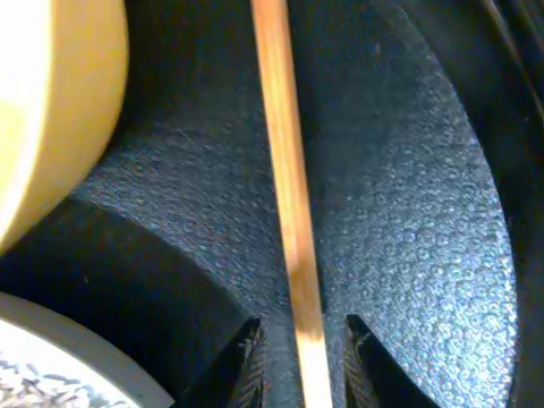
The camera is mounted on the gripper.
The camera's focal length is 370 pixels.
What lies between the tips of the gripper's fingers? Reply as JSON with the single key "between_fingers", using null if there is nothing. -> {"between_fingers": "thin wooden stick"}
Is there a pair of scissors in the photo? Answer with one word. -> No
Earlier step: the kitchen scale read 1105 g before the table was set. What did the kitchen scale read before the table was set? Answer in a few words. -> 1105 g
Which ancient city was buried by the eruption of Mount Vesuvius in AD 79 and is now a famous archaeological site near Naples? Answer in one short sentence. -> The city was Pompeii.
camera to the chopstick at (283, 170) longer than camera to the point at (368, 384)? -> Yes.
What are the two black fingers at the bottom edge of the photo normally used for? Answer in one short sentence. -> They are used for grasping and holding objects.
